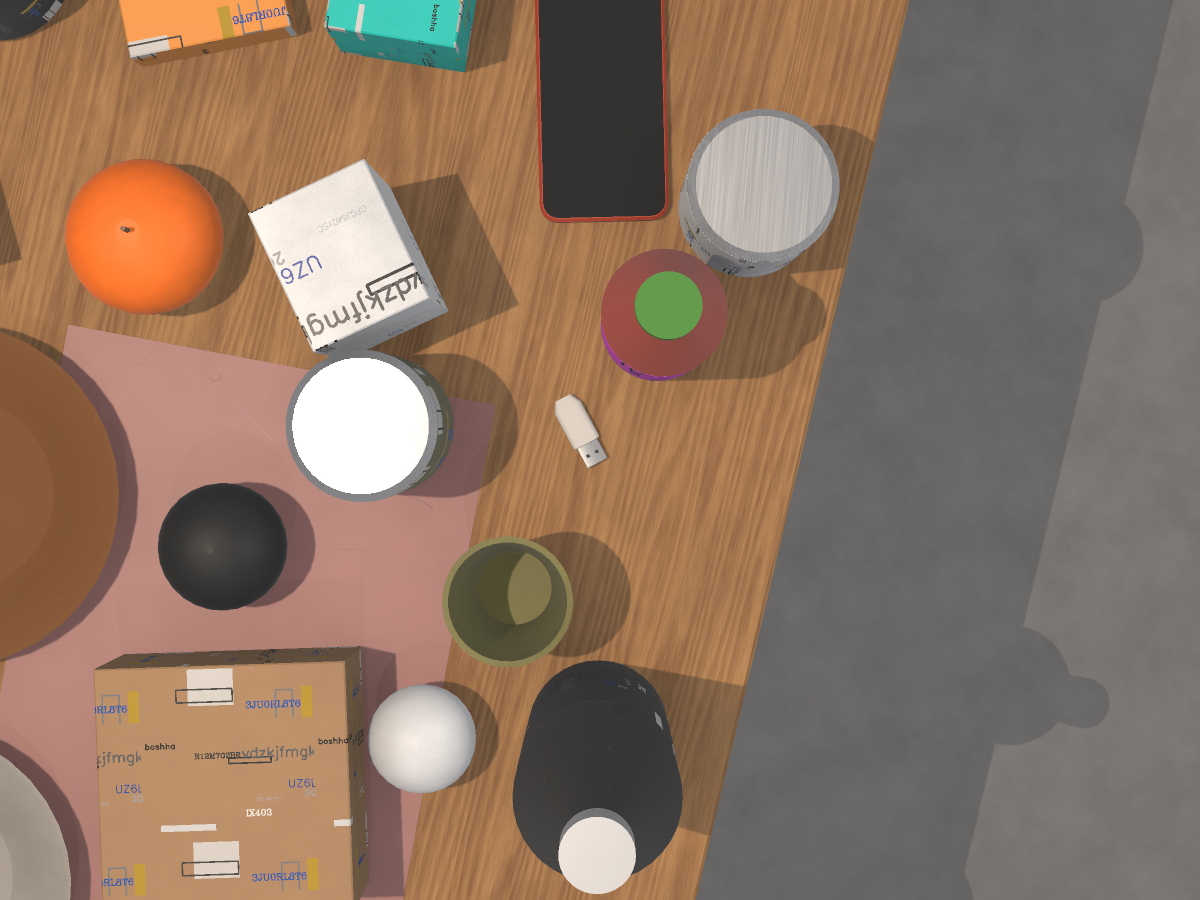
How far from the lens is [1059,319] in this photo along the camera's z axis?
1.945 m

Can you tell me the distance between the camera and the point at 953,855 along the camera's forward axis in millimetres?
1954

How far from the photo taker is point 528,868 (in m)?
1.052

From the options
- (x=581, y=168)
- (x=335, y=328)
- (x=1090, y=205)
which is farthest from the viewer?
(x=1090, y=205)

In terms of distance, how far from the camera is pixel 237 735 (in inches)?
38.75

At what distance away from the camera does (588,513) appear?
1049 mm

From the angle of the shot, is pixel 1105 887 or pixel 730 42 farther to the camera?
pixel 1105 887

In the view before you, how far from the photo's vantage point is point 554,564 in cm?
96.4

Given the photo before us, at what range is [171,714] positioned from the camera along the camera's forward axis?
984mm

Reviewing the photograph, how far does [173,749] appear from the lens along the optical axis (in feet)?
3.229

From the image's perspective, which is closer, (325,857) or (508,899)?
(325,857)

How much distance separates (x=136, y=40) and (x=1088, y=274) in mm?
1183

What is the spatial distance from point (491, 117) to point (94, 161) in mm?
215

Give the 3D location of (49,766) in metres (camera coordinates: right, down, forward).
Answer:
(-0.298, 0.171, 1.050)

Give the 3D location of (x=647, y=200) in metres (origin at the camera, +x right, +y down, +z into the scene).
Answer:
(0.025, -0.133, 1.038)

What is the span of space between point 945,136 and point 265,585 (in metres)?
1.140

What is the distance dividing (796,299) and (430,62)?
233 mm
